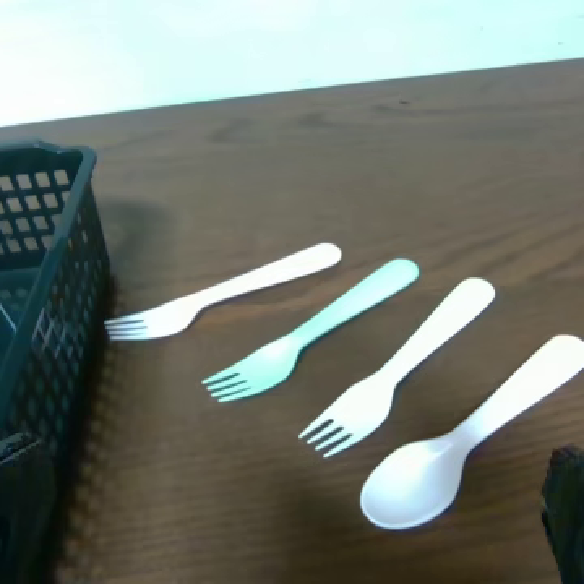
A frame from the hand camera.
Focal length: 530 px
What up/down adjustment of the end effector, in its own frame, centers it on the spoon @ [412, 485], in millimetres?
In the end effector's frame, the vertical correction needed to align with the spoon @ [412, 485] is 108 millimetres down.
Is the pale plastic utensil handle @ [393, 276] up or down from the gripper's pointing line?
It's down in the gripper's frame.
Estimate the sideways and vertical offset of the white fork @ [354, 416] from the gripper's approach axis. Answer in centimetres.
Move the gripper 3.0 centimetres right and 9.9 centimetres down.
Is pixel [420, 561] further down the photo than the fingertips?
Yes.
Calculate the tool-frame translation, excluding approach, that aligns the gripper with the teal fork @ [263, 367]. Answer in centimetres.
Aligning the claw with the teal fork @ [263, 367] in the end effector's frame takes 1.8 centimetres left and 9.1 centimetres down.
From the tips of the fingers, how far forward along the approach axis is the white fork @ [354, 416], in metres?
About 0.146 metres.
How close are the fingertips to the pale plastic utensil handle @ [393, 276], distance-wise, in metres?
It measures 0.262 metres.
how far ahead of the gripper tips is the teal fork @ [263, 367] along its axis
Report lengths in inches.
7.1 inches more.
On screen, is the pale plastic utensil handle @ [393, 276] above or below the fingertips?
The pale plastic utensil handle @ [393, 276] appears above the fingertips in the frame.
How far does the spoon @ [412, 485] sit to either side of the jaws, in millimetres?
Around 53 millimetres right.
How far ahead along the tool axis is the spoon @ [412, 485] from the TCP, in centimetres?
10.8 centimetres or so.
